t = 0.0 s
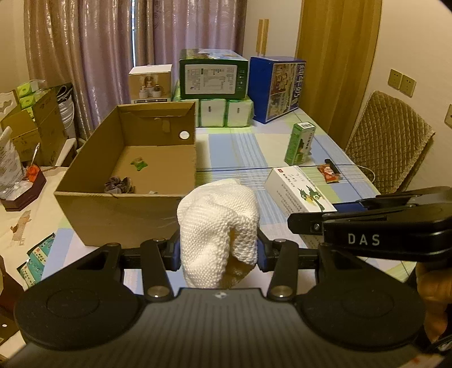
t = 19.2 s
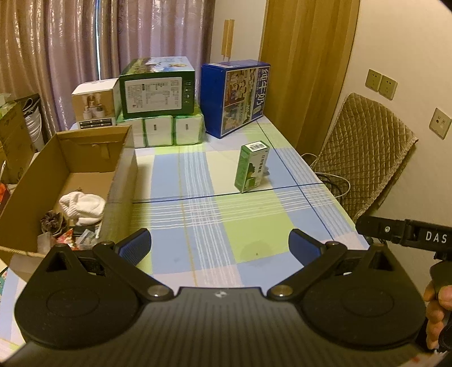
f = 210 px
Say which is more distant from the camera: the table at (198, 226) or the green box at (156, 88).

The green box is further.

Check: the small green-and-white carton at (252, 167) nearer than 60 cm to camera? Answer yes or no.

Yes

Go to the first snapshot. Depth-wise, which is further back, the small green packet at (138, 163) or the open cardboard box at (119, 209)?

I think the small green packet.

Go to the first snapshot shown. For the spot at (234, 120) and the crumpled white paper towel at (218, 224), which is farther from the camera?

the spot at (234, 120)

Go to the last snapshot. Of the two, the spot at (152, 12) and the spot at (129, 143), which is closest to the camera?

The spot at (129, 143).

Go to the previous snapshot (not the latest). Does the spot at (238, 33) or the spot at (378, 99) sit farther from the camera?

The spot at (238, 33) is deeper.

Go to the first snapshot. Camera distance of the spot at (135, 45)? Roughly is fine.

Close to 123 cm.

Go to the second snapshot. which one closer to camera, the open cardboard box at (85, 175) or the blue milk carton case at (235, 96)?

Going with the open cardboard box.

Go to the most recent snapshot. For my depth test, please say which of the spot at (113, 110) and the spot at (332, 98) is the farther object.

Looks like the spot at (332, 98).

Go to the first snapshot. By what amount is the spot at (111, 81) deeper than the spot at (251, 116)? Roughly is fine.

by 73 cm

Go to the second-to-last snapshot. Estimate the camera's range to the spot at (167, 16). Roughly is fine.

The spot at (167, 16) sits about 115 cm away.

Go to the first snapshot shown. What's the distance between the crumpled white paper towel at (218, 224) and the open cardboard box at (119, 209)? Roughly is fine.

It comes to 20 cm.

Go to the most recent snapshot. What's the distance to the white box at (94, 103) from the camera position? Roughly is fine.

I'd estimate 50 cm.

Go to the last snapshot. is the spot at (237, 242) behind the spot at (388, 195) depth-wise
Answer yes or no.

No

